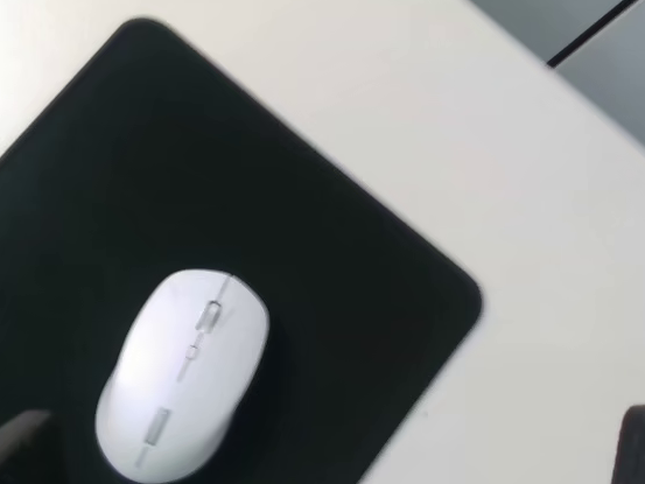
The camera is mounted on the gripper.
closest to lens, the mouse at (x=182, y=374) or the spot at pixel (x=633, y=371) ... the mouse at (x=182, y=374)
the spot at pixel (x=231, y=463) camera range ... 35.0 centimetres
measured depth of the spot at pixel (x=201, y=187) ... 36.2 centimetres
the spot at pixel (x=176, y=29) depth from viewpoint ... 37.0 centimetres
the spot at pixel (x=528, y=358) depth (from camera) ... 38.2 centimetres
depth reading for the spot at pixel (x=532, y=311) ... 38.5 centimetres
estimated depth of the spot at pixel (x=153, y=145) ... 36.0 centimetres
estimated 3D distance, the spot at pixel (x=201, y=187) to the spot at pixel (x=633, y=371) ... 25.6 centimetres
